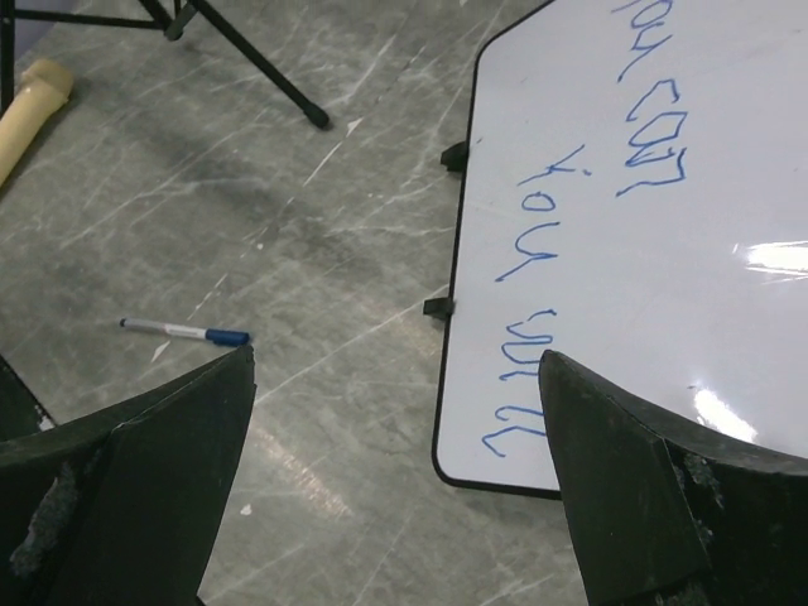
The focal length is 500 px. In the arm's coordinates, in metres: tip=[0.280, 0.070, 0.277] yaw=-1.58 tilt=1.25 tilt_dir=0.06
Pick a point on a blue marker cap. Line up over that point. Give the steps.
Blue marker cap: pixel (222, 337)
Where the gripper would land: (469, 434)
Offset right in the image ≈ -0.230 m
Offset up in the image ≈ 0.095 m
Image right, in the arm's axes = (cos(yaw), sin(yaw)) = (cos(-1.58), sin(-1.58)) = (-0.009, -1.000)
Image up, in the arm's axes = (-sin(yaw), cos(yaw)) = (1.000, -0.009)
Move = offset right × image right + offset up × image up = -0.230 × (-0.009, -1.000) + 0.095 × (1.000, -0.009) = (0.097, 0.229) m
Target = tip + move = (0.280, 0.070) + (0.097, 0.229) = (0.377, 0.299) m
Distance to move = √(0.097² + 0.229²) = 0.249 m
Already lined up (within 0.02 m)? 0.249 ≥ 0.02, so no
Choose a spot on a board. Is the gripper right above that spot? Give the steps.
Board: pixel (633, 221)
Where the gripper would land: (469, 434)
Offset right in the image ≈ 0.113 m
Offset up in the image ≈ 0.121 m
Image right, in the arm's axes = (cos(yaw), sin(yaw)) = (cos(-1.58), sin(-1.58)) = (-0.009, -1.000)
Image up, in the arm's axes = (-sin(yaw), cos(yaw)) = (1.000, -0.009)
Move = offset right × image right + offset up × image up = 0.113 × (-0.009, -1.000) + 0.121 × (1.000, -0.009) = (0.120, -0.114) m
Target = tip + move = (0.280, 0.070) + (0.120, -0.114) = (0.400, -0.044) m
Distance to move = √(0.120² + (-0.114)²) = 0.166 m
Lined up (within 0.02 m)? 0.166 ≥ 0.02, so no
